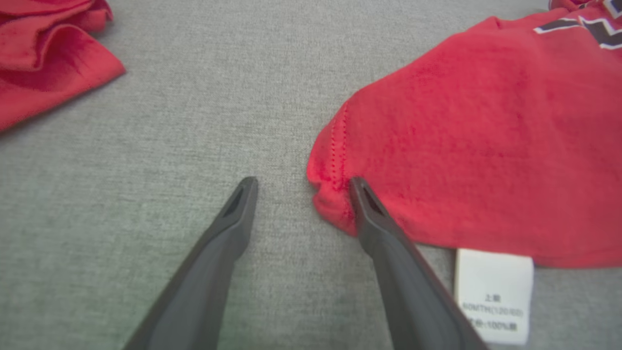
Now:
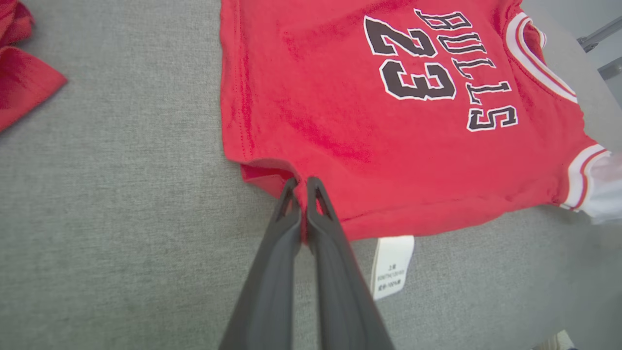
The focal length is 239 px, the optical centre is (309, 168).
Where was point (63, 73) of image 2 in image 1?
[124, 64]
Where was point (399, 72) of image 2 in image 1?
hidden
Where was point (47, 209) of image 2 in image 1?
[49, 219]
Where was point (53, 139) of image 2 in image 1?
[88, 132]
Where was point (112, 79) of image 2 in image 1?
[174, 73]
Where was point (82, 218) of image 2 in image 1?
[87, 240]
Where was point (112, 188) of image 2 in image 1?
[137, 202]
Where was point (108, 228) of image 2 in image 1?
[115, 260]
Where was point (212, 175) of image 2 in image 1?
[276, 199]
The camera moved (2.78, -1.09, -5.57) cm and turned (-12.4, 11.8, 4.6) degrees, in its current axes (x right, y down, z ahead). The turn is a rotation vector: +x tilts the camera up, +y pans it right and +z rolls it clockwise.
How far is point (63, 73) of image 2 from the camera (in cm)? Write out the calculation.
Same point in image 1: (124, 64)
Lens distortion: too large to triangulate
Depth by eye ≈ 14.7 cm
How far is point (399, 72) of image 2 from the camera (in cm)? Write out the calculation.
Same point in image 1: hidden, so can't triangulate
Depth by eye ≈ 22.1 cm
